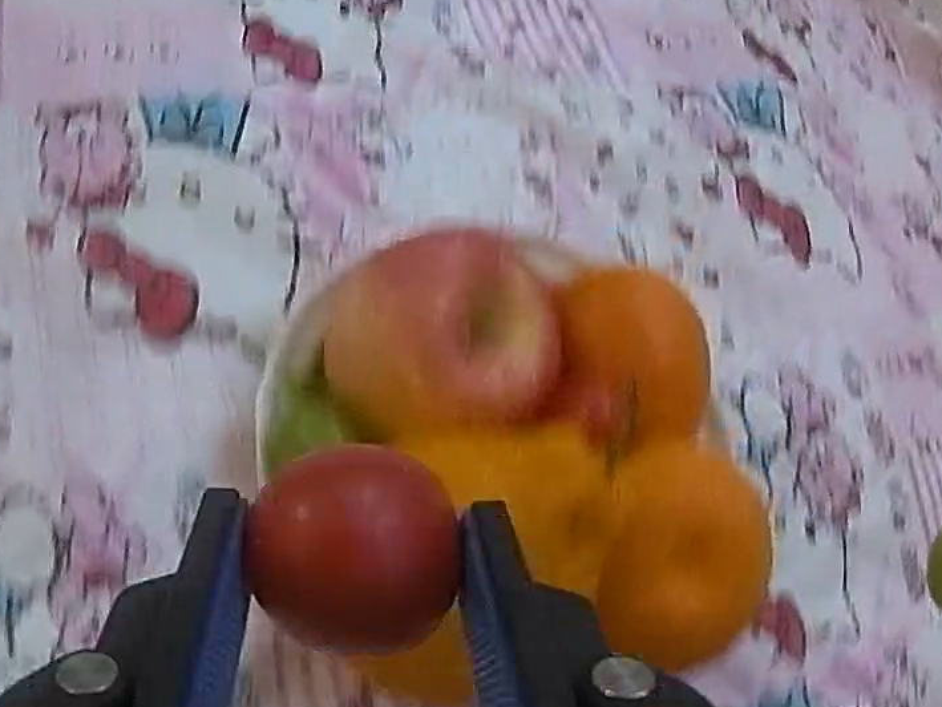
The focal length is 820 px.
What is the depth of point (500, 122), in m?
0.409
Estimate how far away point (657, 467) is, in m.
0.253
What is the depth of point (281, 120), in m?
0.372
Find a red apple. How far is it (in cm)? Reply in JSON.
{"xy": [437, 334], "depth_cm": 26.0}
